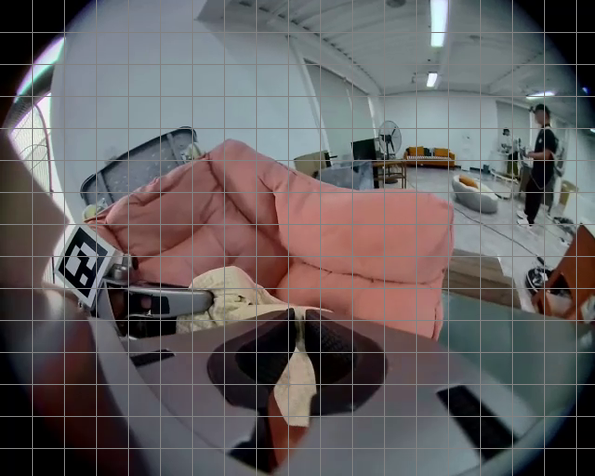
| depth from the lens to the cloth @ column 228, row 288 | 16 centimetres |
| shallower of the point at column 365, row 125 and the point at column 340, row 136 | the point at column 340, row 136 |
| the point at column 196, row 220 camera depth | 36 centimetres |
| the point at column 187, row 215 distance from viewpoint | 34 centimetres |
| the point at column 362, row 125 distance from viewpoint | 289 centimetres |
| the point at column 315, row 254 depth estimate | 33 centimetres |
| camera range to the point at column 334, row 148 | 215 centimetres |
